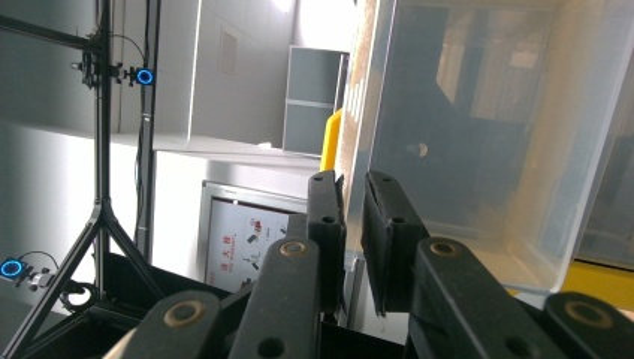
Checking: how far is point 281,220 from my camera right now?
142.6 cm
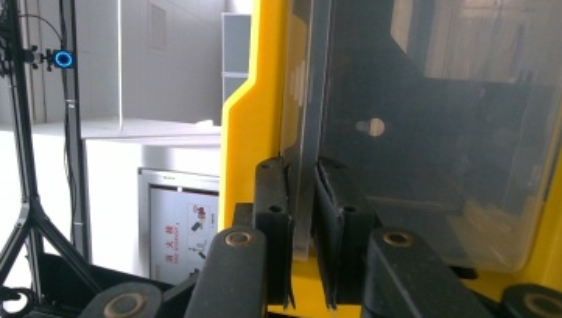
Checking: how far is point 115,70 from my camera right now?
193.2 cm
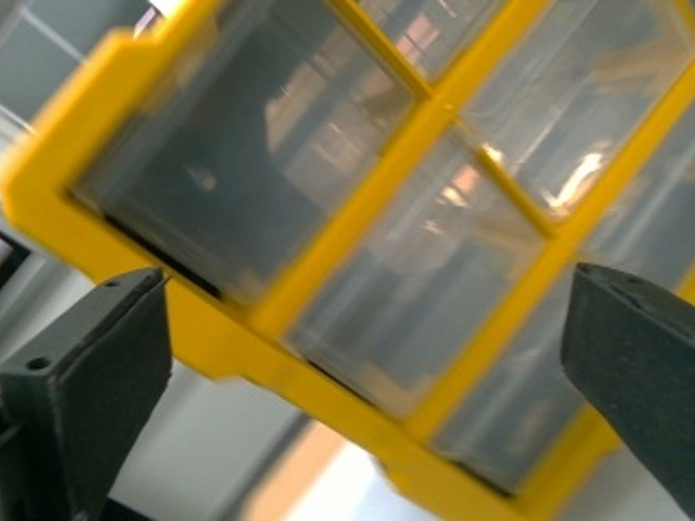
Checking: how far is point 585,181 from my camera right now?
23.7 cm
